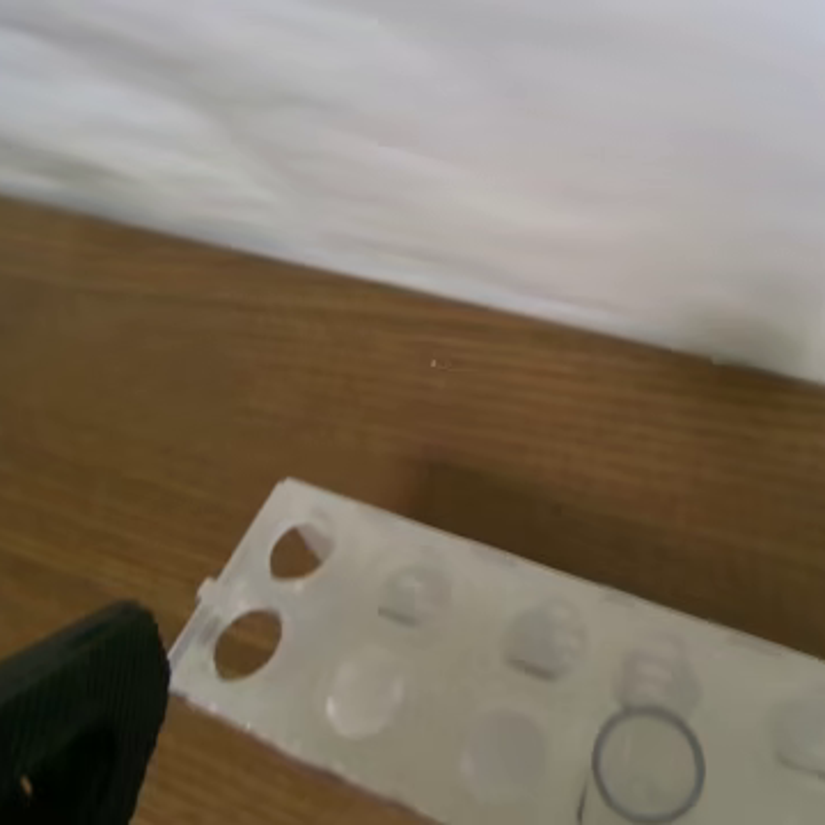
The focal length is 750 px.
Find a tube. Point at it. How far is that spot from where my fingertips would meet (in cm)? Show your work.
Where the fingertips would meet: pixel (523, 650), depth ≈ 9.9 cm
Tube: pixel (645, 764), depth ≈ 14.8 cm
Ahead = object depth - fingertip depth = 14.8 - 9.9 = 4.9 cm
Right of the fingertips ≈ 2.4 cm
Down from the fingertips ≈ 3.8 cm
Total distance = sqrt(ahead^2 + right^2 + down^2) = sqrt(4.9^2 + 2.4^2 + 3.8^2) = 6.6 cm
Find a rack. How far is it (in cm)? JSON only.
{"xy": [411, 654], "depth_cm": 16.2}
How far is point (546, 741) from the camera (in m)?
0.152
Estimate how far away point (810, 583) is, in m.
0.257
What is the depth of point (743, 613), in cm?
25.2
